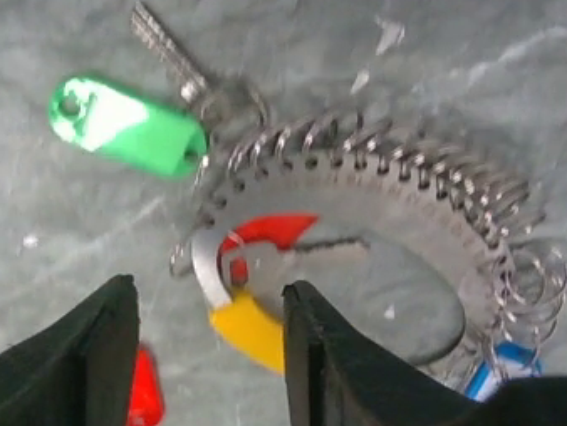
1. What's the overall length of the green-tagged key at pixel x=94, y=114, in cm? No need to be exact. Number only.
5
2. How much distance separates the camera from the red-tagged key at pixel x=146, y=410, in cm? No need to be exact. Number only.
26
3. How far is the green-tagged key at pixel x=94, y=114 from the red-tagged key at pixel x=146, y=410, in cm? No need to be exact. Number only.
13
